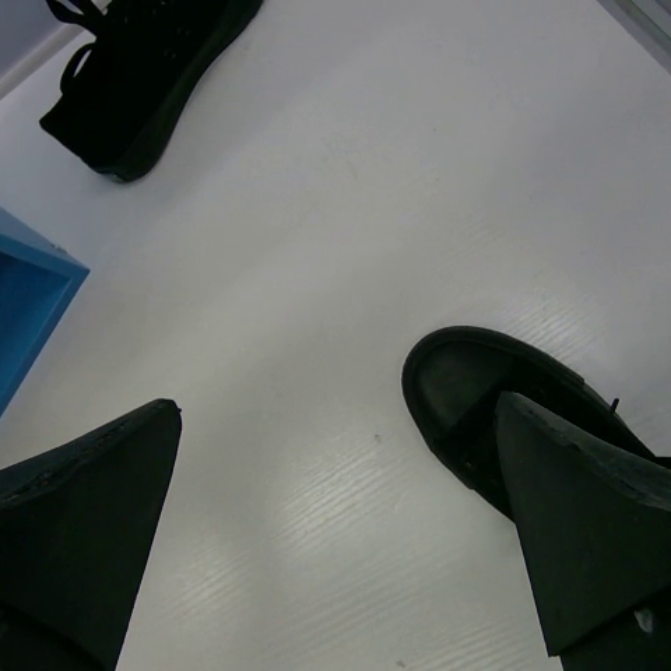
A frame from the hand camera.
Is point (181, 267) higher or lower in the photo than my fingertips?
higher
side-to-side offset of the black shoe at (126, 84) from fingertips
left by 6.4 in
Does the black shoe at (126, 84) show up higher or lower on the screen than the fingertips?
higher
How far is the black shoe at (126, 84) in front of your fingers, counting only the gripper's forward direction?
12.9 in
